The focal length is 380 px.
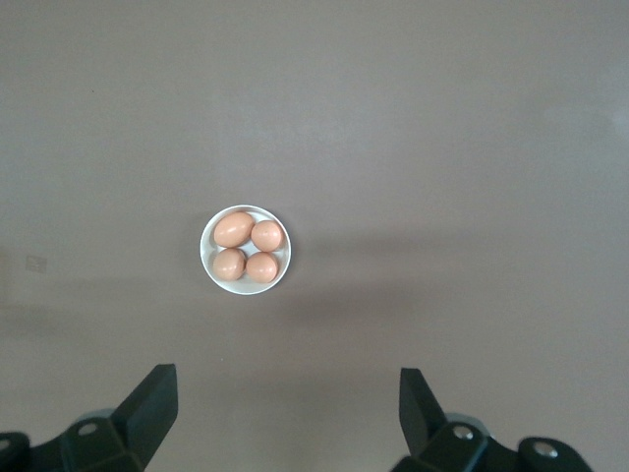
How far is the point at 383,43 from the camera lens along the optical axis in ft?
1.661

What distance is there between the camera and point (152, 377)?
0.135 metres

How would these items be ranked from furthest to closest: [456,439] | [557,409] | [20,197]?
[557,409], [20,197], [456,439]

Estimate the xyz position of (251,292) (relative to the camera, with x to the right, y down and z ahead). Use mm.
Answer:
(-89, 74, 513)

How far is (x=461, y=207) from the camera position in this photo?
539 millimetres

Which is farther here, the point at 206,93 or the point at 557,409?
the point at 557,409

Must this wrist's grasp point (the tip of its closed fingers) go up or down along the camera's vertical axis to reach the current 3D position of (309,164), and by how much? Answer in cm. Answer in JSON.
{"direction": "up", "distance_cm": 16.1}

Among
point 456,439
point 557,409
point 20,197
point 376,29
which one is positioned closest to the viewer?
point 456,439

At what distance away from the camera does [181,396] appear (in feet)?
1.911

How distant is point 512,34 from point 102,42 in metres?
0.550

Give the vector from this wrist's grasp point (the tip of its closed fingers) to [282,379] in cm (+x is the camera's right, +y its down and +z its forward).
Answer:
(-4.2, 15.6, 41.4)

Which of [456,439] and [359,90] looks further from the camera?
[359,90]

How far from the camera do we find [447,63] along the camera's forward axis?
51.0cm

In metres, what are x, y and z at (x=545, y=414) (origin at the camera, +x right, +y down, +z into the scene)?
(0.356, 0.275, 0.585)

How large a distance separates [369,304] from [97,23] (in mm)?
536

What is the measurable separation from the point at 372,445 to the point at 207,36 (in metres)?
0.647

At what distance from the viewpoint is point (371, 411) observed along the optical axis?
23.06 inches

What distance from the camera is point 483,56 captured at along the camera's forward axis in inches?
20.01

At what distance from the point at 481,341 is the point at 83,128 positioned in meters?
0.650

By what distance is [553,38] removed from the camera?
50.5cm

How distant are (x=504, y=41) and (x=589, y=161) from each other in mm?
205

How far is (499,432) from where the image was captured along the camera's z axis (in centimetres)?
59.0

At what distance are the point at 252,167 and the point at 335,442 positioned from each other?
44.1 centimetres

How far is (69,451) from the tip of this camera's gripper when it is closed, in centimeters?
8.5

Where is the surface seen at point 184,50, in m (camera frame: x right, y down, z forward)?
(-0.179, -0.251, 0.508)

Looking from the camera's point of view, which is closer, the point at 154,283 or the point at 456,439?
the point at 456,439

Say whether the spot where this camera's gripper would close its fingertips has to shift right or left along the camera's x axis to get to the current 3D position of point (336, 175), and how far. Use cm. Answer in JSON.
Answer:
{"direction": "right", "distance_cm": 3.8}
